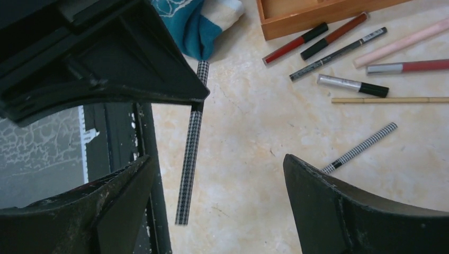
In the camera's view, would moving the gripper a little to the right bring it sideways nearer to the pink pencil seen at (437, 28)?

yes

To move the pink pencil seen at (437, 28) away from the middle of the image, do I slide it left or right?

right

